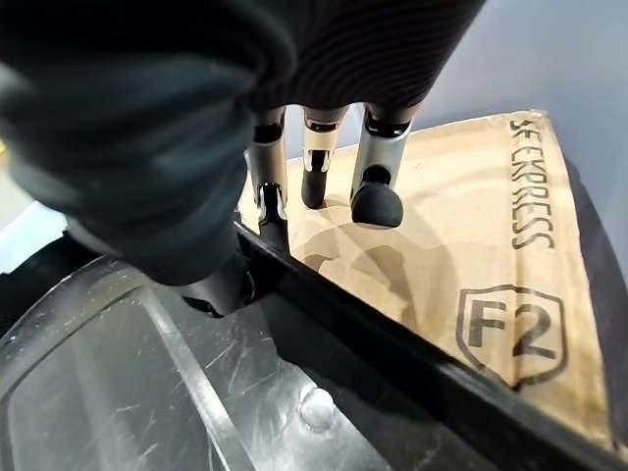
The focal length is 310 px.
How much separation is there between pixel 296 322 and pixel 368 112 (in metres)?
0.08

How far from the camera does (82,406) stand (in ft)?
0.54

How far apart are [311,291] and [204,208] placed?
0.05m

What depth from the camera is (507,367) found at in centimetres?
11.3

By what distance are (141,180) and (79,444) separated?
0.549 ft

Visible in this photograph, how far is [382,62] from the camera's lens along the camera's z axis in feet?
0.23

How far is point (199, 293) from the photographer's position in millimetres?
86

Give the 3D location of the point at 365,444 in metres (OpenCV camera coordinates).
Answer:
(0.021, 0.062, 0.100)

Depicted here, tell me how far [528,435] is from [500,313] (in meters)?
0.07

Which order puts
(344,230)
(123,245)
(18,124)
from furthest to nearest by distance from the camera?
(344,230) → (123,245) → (18,124)

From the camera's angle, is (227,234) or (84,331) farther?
(84,331)

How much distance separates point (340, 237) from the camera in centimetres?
16.9

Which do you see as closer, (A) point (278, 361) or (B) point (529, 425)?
(B) point (529, 425)

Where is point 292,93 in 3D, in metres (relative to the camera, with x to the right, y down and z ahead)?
(-0.002, -0.040, 0.079)

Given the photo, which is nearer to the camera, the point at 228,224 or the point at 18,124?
the point at 18,124

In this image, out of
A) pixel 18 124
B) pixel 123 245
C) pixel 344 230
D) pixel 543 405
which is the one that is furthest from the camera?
pixel 344 230

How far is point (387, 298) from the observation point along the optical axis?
0.14m

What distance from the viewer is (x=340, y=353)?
10.3cm

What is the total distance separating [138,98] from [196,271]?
42 mm

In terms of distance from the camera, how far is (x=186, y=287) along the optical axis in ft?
0.26

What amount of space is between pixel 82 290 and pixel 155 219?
0.696ft

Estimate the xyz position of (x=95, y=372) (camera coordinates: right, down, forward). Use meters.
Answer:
(-0.114, 0.068, 0.174)

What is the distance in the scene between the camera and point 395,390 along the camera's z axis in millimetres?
92
